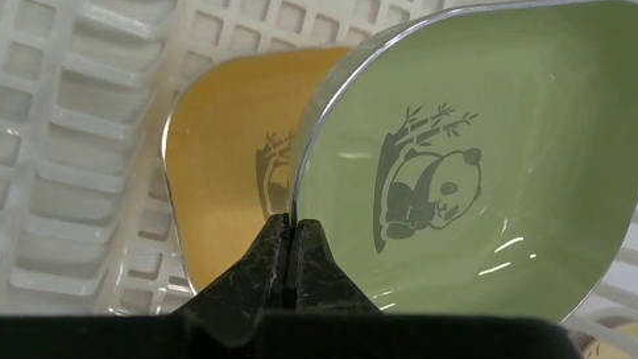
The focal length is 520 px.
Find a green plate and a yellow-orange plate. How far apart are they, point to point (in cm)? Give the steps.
Green plate: at (497, 180), depth ≈ 21.1 cm
Yellow-orange plate: at (220, 160), depth ≈ 28.4 cm
Offset across the image ≈ 12.7 cm
Depth offset = 28.4 − 21.1 = 7.3 cm
Distance = √(offset across the image² + depth offset²) = √(12.7² + 7.3²) = 14.6 cm
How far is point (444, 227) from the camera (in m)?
0.209
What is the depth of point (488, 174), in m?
0.208
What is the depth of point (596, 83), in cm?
19.6
